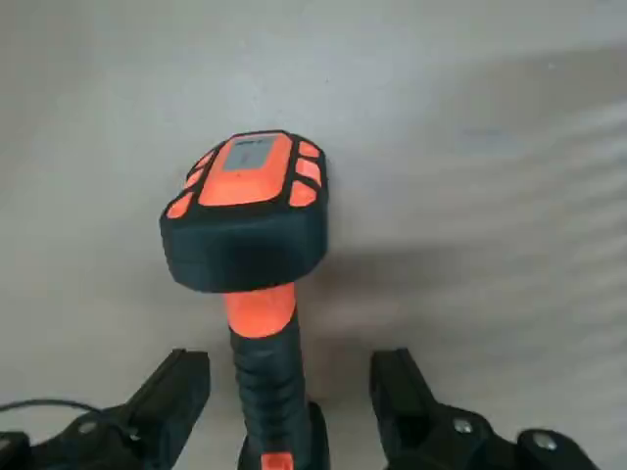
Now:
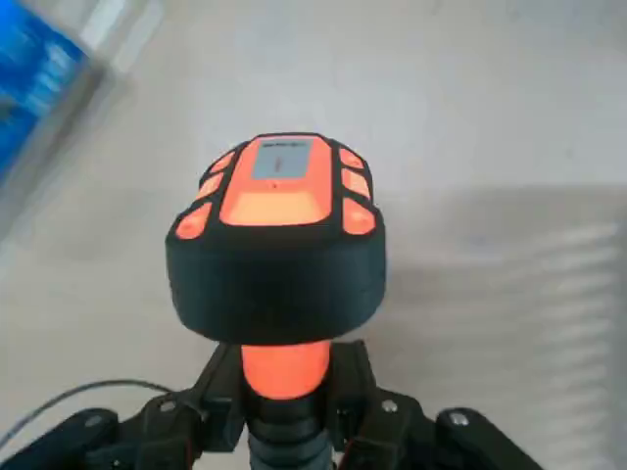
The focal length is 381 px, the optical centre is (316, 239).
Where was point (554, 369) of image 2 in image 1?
[586, 303]
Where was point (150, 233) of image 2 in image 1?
[44, 169]
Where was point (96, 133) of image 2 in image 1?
out of view
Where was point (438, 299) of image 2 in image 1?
[431, 224]
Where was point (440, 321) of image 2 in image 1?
[435, 253]
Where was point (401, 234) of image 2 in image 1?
[375, 141]
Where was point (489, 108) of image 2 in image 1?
out of view
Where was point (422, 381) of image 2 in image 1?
[418, 333]
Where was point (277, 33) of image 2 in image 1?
out of view
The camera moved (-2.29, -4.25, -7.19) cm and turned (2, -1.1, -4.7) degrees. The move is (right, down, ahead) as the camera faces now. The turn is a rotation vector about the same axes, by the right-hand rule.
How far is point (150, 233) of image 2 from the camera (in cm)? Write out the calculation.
Match in image 1: (44, 169)
Lens distortion: small
With the camera's turn undone = (44, 169) rotated by (-2, 1.1, 4.7) degrees = (63, 162)
Parallax in x = 63 − 150 = -87 px
Pixels from centre = 63 − 316 = -253 px
Depth = (focal length × move right − pixels from centre × move ahead) ÷ parallax = (381 × (-2.29) − (-253) × (-7.19)) ÷ (-87) = (-872.49 − 1819.07) ÷ (-87) = -2691.56 ÷ (-87) = 30.9 cm
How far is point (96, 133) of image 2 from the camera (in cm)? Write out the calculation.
Match in image 1: out of view, so can't triangulate
Depth by eye ≈ 29.4 cm
